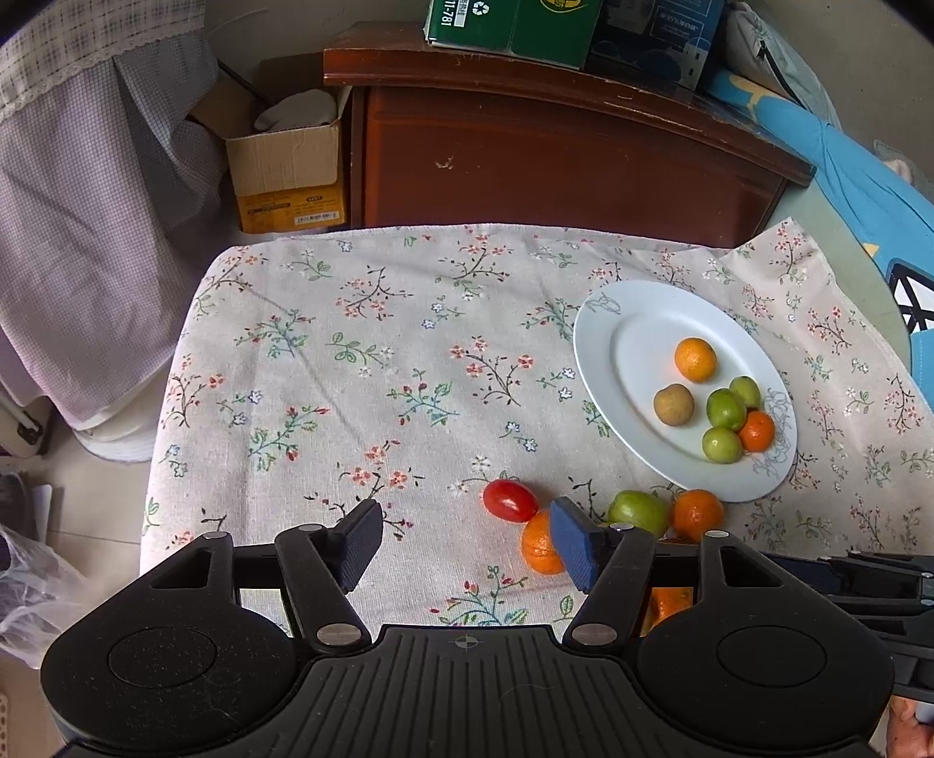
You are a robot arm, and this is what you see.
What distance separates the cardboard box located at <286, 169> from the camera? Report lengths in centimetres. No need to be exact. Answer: About 39cm.
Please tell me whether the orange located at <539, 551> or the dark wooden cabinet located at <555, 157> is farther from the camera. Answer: The dark wooden cabinet.
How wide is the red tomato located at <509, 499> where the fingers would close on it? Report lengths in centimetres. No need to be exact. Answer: About 2cm.
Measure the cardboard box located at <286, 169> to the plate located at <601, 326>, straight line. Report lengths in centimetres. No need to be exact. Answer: About 36cm.
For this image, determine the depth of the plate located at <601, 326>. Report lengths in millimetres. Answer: About 305mm.
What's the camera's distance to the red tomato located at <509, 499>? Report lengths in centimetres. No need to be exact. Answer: About 21cm.
